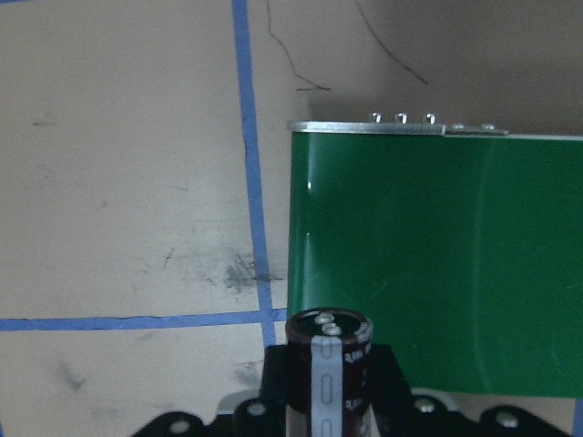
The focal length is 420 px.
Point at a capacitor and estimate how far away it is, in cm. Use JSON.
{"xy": [328, 369], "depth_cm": 13.5}
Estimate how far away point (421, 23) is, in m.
0.274
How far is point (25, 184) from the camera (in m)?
0.314
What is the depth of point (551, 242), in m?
0.230
